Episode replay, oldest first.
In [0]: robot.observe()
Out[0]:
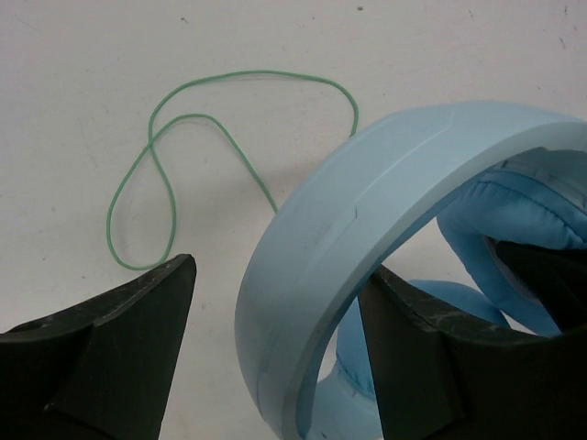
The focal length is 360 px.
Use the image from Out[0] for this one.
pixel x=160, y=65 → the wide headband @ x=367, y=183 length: 38.4 centimetres
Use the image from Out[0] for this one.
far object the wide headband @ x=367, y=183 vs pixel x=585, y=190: pixel x=585, y=190
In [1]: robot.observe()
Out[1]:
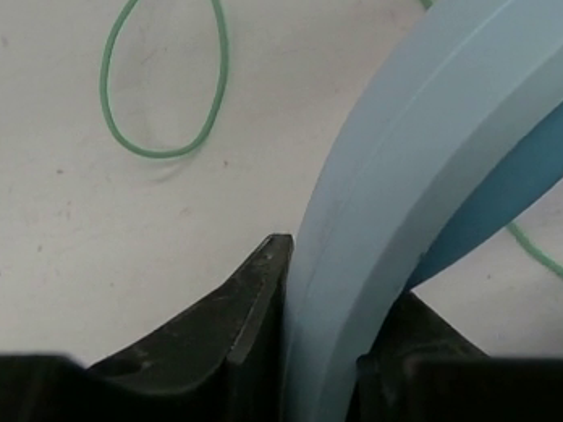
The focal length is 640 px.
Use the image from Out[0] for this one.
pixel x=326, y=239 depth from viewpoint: 10.5 centimetres
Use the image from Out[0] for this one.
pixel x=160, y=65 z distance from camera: 40.7 centimetres
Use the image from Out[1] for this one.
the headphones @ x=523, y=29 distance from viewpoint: 7.3 centimetres
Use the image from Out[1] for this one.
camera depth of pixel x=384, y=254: 7.8 centimetres
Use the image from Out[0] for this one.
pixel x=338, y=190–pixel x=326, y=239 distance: 1.6 centimetres
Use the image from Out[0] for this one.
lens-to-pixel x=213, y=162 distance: 38.1 centimetres
